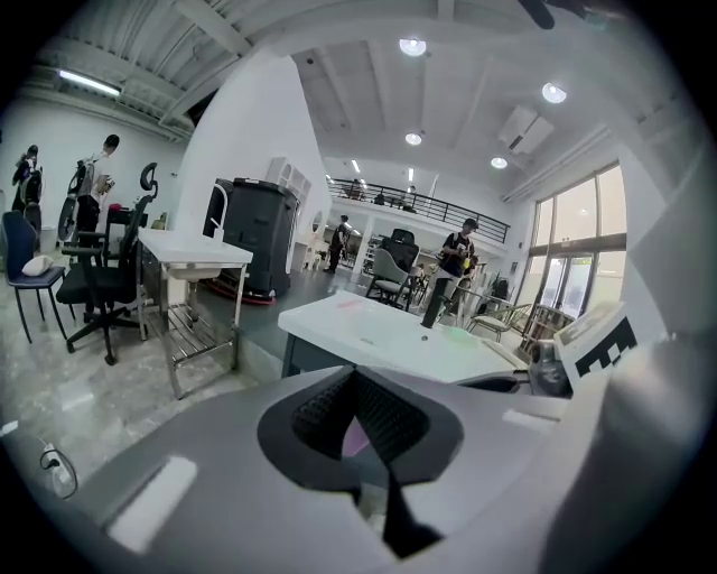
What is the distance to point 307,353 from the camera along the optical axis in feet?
1.054

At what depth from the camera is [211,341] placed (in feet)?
2.821

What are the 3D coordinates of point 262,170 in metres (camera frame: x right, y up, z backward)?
(-1.334, 1.684, -2.087)

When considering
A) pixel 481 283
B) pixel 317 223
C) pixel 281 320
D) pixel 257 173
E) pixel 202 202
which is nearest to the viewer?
pixel 281 320

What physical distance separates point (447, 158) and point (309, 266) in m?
6.030

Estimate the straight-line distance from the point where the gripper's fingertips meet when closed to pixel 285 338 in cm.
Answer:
105.2

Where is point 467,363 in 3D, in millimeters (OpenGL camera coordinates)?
(283, -198, -343)

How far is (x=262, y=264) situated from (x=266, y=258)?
0.052 meters

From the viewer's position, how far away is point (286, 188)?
48.13 inches

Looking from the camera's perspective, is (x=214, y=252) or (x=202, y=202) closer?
(x=214, y=252)

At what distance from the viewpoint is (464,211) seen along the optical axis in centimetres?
524.5

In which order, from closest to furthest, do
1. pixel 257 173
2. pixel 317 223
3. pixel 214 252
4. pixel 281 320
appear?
1. pixel 281 320
2. pixel 214 252
3. pixel 257 173
4. pixel 317 223

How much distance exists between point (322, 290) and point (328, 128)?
7.032m

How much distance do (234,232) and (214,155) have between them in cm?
112.2

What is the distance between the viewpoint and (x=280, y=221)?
4.211 ft

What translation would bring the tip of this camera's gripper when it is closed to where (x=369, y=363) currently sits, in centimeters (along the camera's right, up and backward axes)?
(2.2, -8.6, -16.3)

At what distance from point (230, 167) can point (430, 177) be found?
659.6cm

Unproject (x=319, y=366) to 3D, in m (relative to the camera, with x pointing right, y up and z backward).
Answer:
(-0.064, -0.166, -0.314)

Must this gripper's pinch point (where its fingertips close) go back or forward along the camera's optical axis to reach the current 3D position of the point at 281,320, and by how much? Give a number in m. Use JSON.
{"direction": "forward", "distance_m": 0.212}

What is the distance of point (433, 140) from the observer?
4.583 meters

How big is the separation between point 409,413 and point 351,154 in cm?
782.9

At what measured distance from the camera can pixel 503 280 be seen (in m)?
4.196

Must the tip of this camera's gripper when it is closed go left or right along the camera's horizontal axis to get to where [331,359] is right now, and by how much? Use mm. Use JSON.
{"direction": "left", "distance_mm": 48}

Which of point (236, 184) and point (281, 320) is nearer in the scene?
point (281, 320)

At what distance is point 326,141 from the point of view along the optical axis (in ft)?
18.925

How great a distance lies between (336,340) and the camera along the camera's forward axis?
0.958 feet
